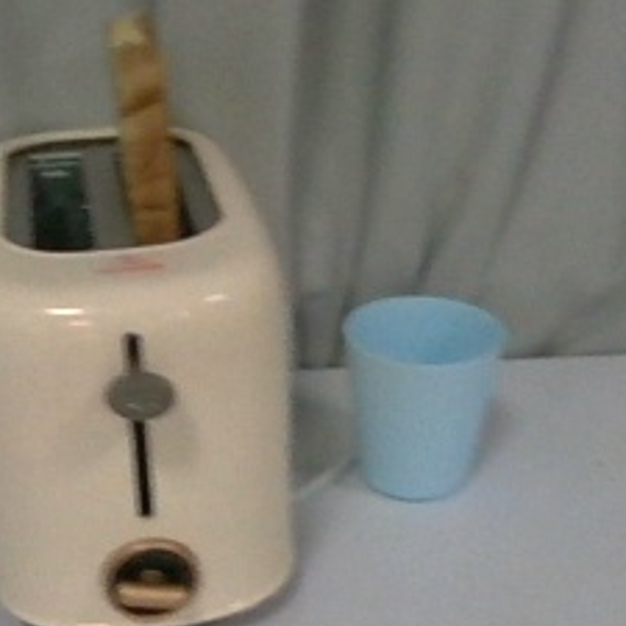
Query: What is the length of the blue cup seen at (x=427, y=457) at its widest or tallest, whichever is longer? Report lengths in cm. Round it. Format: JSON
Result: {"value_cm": 10}
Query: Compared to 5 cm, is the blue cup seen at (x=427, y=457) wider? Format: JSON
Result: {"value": true}
